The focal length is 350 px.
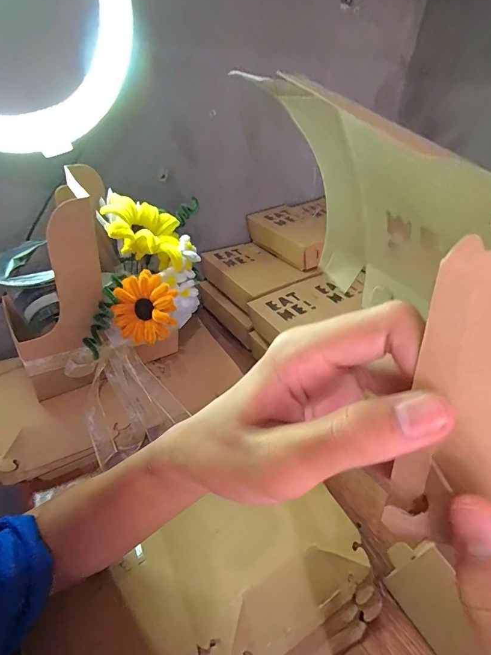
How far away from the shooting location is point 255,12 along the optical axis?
1.602ft

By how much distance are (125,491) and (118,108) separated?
41.0cm

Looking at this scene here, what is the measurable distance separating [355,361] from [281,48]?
2.042 ft

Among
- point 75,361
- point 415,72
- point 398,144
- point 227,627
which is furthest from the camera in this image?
point 415,72

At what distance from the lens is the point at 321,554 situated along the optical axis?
0.309 meters

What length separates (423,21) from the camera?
26.55 inches

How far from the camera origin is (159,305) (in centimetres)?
36.0

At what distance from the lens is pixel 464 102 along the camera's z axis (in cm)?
67.3

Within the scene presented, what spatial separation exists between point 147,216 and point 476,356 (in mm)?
372

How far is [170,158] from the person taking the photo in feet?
1.669

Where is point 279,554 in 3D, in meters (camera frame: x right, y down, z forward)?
(0.029, 0.199, 0.304)

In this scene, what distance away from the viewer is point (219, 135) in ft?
1.806

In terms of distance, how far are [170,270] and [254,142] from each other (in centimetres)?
33.1

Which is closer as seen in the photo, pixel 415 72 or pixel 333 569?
pixel 333 569

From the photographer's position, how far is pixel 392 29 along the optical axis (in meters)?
0.639

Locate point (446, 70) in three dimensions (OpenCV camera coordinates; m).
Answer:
(0.368, -0.473, 0.672)

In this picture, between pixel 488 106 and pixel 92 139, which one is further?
pixel 488 106

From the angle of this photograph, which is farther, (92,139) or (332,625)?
(92,139)

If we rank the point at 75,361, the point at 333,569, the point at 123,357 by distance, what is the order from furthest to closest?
the point at 123,357
the point at 75,361
the point at 333,569

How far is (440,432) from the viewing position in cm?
10.5

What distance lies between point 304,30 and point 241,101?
151 mm

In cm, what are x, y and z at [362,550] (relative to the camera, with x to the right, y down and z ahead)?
(10.5, 20.2, 31.8)

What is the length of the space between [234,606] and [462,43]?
893 mm
